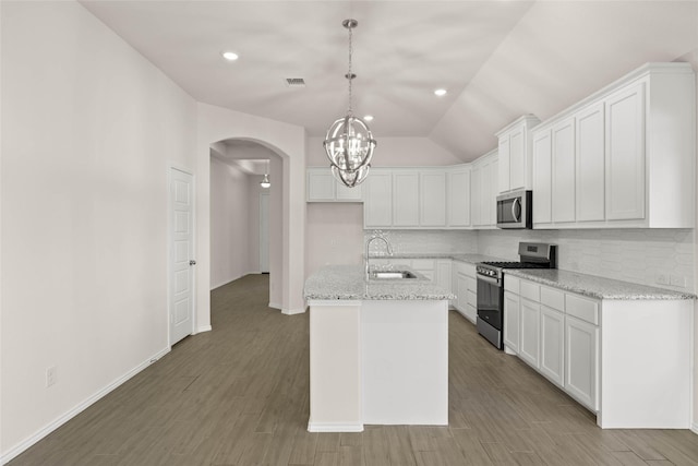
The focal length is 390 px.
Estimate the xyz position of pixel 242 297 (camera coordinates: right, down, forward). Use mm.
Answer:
(-2146, 1298, 7891)

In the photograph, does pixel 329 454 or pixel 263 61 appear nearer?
pixel 329 454

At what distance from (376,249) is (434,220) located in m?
1.15

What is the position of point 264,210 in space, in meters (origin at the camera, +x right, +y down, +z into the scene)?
(-2.60, -0.70, 12.02)

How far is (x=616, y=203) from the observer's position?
297cm

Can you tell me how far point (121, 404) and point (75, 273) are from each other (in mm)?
1105

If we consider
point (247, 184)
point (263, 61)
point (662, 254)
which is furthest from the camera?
point (247, 184)

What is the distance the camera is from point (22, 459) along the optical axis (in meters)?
2.36

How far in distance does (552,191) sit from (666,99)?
4.33 feet

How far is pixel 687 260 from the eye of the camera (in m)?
2.75

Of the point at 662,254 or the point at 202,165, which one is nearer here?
the point at 662,254

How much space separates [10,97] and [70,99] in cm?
56

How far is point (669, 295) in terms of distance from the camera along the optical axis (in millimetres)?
2682

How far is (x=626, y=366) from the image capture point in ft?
8.89

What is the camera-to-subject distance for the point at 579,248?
13.2 ft

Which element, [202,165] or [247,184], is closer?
[202,165]

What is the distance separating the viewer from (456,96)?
501cm

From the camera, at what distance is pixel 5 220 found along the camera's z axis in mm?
2342

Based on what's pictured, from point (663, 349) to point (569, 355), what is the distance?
597mm

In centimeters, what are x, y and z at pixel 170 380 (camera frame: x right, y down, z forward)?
(-165, 136, 362)

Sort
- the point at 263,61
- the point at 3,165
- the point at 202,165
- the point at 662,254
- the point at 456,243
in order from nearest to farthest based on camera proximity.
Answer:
the point at 3,165
the point at 662,254
the point at 263,61
the point at 202,165
the point at 456,243

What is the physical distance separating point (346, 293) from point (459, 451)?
122 cm

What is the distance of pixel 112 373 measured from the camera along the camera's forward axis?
3412 mm
